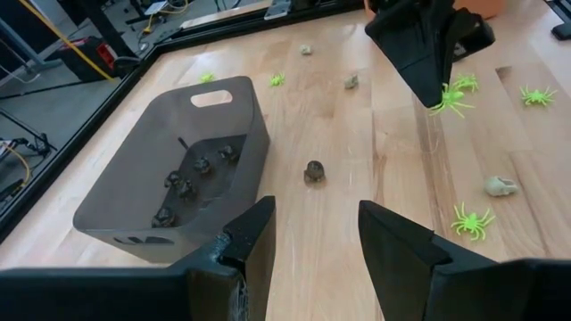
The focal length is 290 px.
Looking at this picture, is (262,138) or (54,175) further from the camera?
(54,175)

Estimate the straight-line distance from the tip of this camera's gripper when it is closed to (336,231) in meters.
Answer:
0.161

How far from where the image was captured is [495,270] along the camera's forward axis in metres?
0.043

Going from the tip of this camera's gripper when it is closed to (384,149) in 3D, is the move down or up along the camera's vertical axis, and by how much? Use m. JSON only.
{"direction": "up", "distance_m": 0.034}

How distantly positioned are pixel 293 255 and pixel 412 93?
0.796 ft

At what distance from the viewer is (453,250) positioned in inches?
2.53

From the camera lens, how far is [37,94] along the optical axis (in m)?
3.439

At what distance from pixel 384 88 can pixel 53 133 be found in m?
3.135

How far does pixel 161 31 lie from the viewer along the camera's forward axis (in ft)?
11.172

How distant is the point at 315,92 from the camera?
413mm

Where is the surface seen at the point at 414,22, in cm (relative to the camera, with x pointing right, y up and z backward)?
(9.3, 10.3, -21.1)

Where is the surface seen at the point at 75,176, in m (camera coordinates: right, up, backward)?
(-0.335, -0.022, -0.452)

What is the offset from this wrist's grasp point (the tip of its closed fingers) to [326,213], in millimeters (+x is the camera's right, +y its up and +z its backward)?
(27, -29, -167)

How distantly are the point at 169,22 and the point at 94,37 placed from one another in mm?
891

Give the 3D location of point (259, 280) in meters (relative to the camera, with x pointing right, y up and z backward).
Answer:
(-0.007, -0.030, -0.075)

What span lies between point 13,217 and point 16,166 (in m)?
2.687

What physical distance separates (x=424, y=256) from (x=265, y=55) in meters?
0.524

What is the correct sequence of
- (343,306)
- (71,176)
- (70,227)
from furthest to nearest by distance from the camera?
(71,176)
(70,227)
(343,306)

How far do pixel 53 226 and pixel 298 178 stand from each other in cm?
34.3

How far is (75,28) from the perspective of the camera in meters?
3.938

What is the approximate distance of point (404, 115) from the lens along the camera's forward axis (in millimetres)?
331

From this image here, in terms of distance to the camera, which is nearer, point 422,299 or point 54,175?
point 422,299

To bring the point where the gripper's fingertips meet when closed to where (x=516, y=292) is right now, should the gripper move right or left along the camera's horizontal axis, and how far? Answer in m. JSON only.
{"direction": "right", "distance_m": 0.021}

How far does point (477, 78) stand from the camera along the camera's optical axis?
0.336m

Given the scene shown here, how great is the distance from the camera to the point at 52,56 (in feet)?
12.212

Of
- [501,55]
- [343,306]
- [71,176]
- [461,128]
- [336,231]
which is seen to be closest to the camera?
[343,306]
